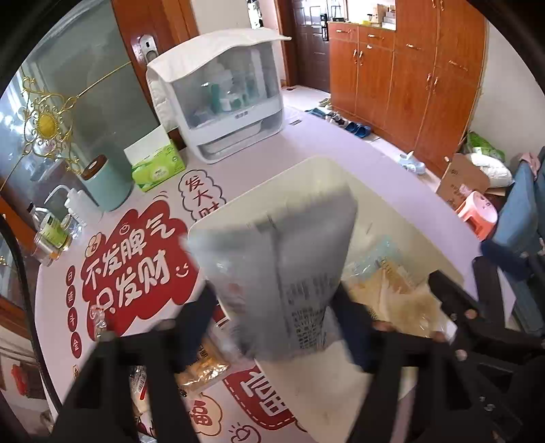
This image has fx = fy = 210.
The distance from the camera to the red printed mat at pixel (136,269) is 13 in.
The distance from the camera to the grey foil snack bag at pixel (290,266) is 3 in.
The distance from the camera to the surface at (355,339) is 3 in.
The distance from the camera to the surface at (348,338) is 3 in.
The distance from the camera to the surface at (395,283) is 9 in.
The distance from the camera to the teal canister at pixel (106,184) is 16 in.
